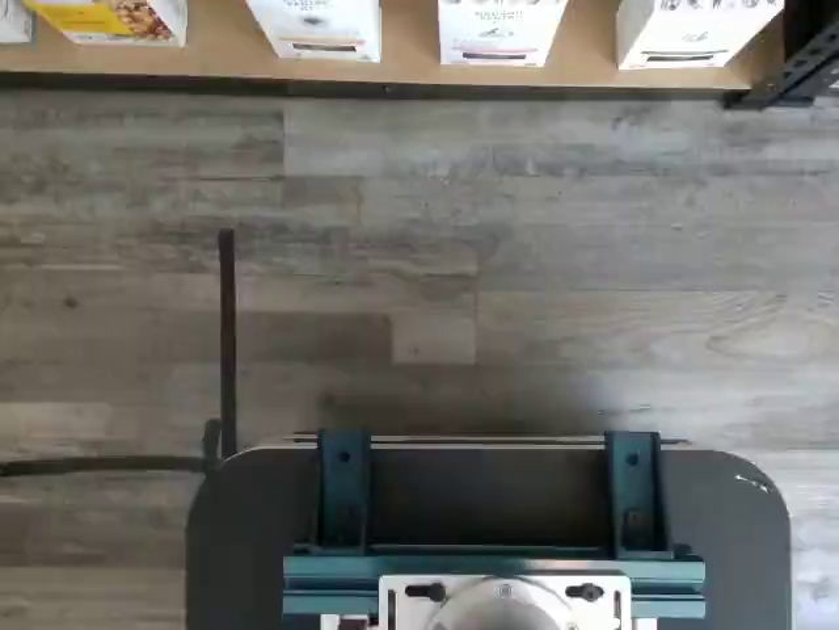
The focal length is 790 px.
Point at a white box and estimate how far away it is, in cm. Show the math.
Location: (662, 33)
Endpoints: (616, 34), (755, 34)
Span in the image = 755 - 616 = 139 px
Actual span ≈ 14.7 cm
Distance = focal length × actual span / span in the image = 790 × 14.7 / 139 = 83.5 cm
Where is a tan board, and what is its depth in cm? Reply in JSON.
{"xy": [226, 40], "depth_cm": 93.0}
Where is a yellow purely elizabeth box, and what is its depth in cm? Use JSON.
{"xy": [138, 22], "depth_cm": 85.6}
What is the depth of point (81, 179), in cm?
100.6
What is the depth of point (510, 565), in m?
0.59
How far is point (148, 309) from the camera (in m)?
1.00
